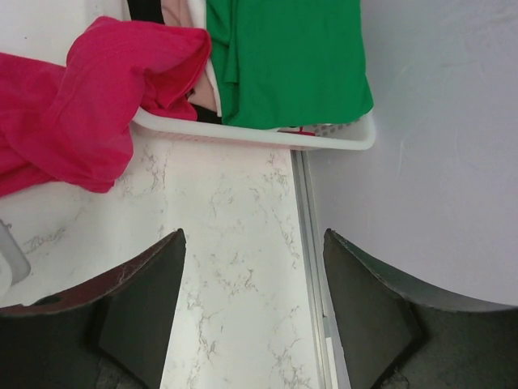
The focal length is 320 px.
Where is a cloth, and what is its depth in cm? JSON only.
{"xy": [65, 117], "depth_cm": 29.6}
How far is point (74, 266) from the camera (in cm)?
30.8
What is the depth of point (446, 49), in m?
0.371
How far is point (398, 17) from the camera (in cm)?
42.6
